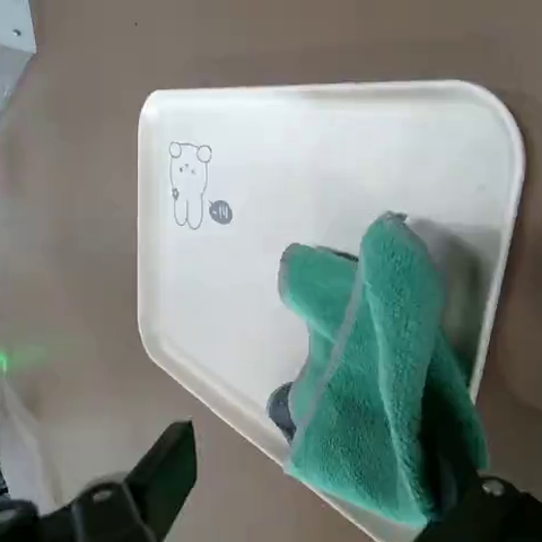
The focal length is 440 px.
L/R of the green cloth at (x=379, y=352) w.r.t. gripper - right
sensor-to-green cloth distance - 0.140 m
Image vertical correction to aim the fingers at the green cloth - up
